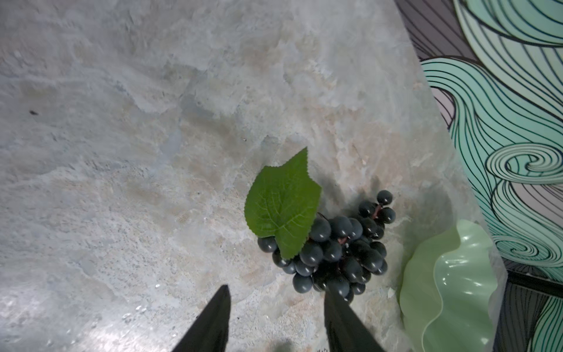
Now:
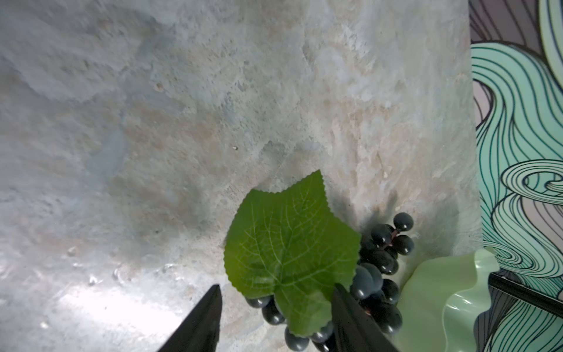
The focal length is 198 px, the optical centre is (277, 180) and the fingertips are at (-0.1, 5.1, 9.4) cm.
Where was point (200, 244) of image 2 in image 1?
[225, 205]
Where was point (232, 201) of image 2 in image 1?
[245, 176]
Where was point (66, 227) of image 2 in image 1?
[149, 185]
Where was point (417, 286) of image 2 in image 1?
[415, 264]
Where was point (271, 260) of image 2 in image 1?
[273, 212]
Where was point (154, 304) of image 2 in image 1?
[197, 246]
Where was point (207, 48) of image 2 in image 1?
[224, 81]
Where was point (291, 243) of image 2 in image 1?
[285, 199]
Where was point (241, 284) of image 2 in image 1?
[255, 228]
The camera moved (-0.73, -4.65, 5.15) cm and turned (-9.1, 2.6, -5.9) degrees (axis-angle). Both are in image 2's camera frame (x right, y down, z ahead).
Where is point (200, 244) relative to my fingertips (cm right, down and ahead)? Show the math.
Match in image 1: (225, 205)
Lens distortion: small
Without the rotation = (225, 205) rotated by (9.1, -2.6, 5.9) degrees = (215, 168)
Parallax in y = 168 - 244 = -76 px
Pixels from centre = 168 - 180 = -12 px
Depth = (focal length * move down - pixels from centre * move ahead) / parallax = (198 * (-4.65) - (-12) * 5.15) / (-76) = (-920.7 - (-61.8)) / (-76) = -858.9 / (-76) = 11.3 cm
Right of the camera: about -4.4 cm
Down from the camera: about 3.4 cm
Offset = (right, down, depth) - fingertips = (-4.4, 3.4, 11.3) - (-0.1, 5.1, 9.4) = (-4.3, -1.7, 1.9) cm
Between the fingers? no
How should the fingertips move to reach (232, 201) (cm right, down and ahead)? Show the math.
Match in image 1: (245, 176)
Lens distortion: small
Without the rotation = (245, 176) rotated by (9.1, -2.6, 5.9) degrees = (237, 140)
Parallax in y = 140 - 201 = -61 px
Pixels from centre = 140 - 180 = -40 px
Depth = (focal length * move down - pixels from centre * move ahead) / parallax = (198 * (-4.65) - (-40) * 5.15) / (-61) = (-920.7 - (-206)) / (-61) = -714.7 / (-61) = 11.7 cm
Right of the camera = (x - centre x) * depth / focal length = (232 - 277) * 11.7 / 198 = -2.7 cm
Down from the camera = (y - centre y) * depth / focal length = (201 - 180) * 11.7 / 198 = 1.2 cm
Offset = (right, down, depth) - fingertips = (-2.7, 1.2, 11.7) - (-0.1, 5.1, 9.4) = (-2.6, -3.9, 2.3) cm
Between the fingers? no
